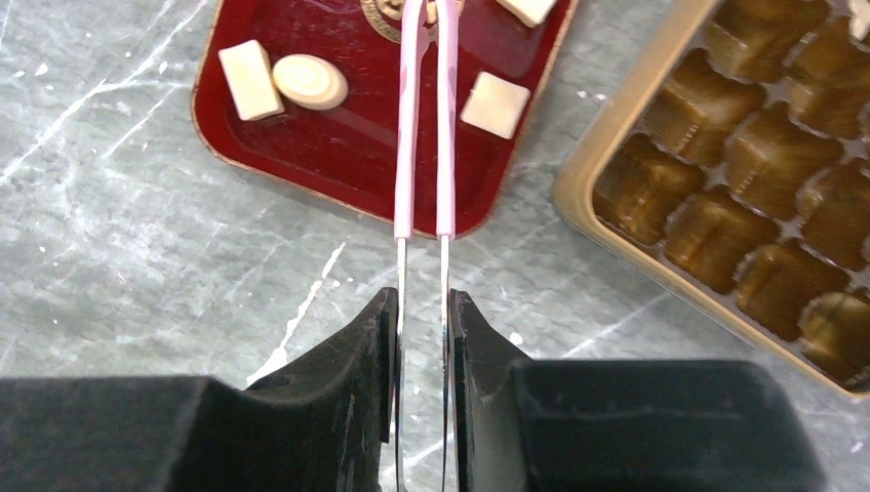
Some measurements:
### Seen in this image, does the gripper lie right or left of the red tray at pixel [327, 151]?
right

### Moving the red tray at pixel [327, 151] so it sits at the tweezers at pixel [414, 33]: farther from the camera, or closer to the camera?
closer

### The red tray at pixel [327, 151] won't move. To reach it, does the tweezers at pixel [414, 33] go up or down in the image?
down

